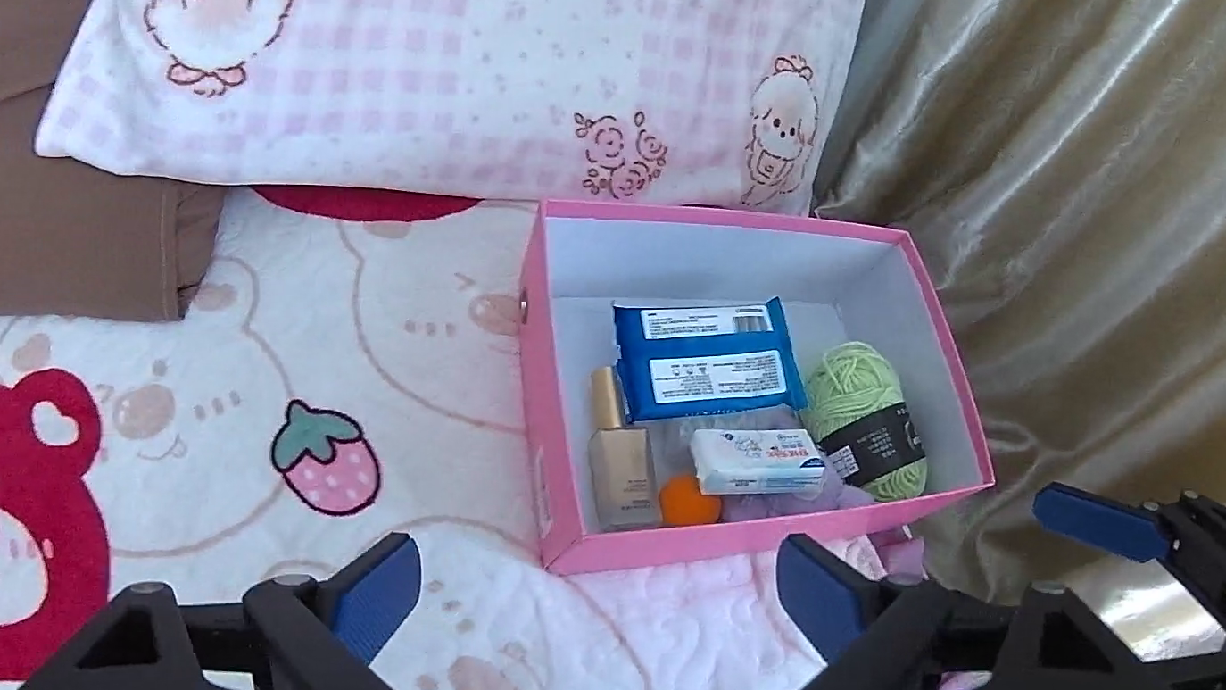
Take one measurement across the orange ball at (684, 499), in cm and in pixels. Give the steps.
Real size: about 3.6 cm
Endpoints: (659, 501), (717, 497)
Size in the image = sqrt((717 - 659)^2 + (501 - 497)^2) = 58 px
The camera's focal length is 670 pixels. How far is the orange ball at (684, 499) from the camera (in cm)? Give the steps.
Depth = focal length * real size / size in the image = 670 * 3.6 / 58 = 41.6 cm
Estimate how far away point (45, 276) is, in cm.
35.0
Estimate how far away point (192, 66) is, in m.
0.316
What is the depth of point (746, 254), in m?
0.469
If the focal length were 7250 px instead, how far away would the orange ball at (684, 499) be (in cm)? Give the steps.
Depth = focal length * real size / size in the image = 7250 * 3.6 / 58 = 450.0 cm
